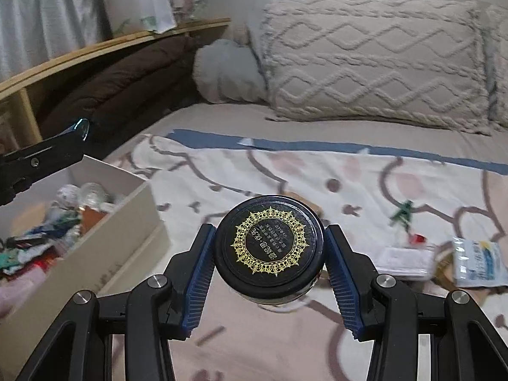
I'd like the distance from the camera to the black gold-crested jar.
A: 0.104 m
B: 0.058 m
C: 0.032 m
A
I'd like the distance from the camera to the white storage box.
A: 0.253 m
B: 0.143 m
A
What's the actual width across the black gold-crested jar?
A: 0.122 m
B: 0.075 m
C: 0.199 m
D: 0.046 m
D
